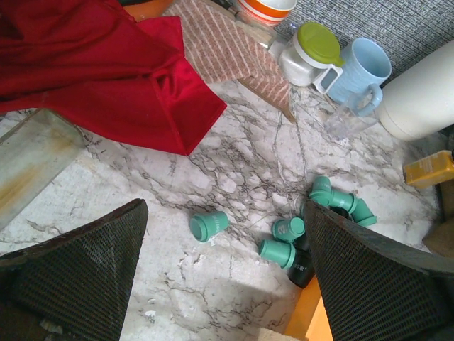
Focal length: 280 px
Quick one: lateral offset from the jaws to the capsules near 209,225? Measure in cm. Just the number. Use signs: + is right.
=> -1.5
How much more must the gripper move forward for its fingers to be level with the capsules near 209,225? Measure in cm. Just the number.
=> 8.3
